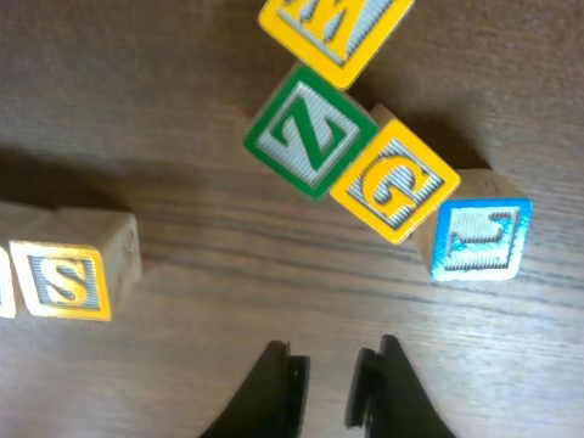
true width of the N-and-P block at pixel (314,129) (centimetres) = 3.0
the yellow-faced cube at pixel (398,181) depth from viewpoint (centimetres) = 12.2
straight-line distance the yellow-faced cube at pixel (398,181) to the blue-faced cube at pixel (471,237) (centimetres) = 3.4
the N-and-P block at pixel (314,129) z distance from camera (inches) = 4.5
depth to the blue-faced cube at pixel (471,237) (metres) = 0.132
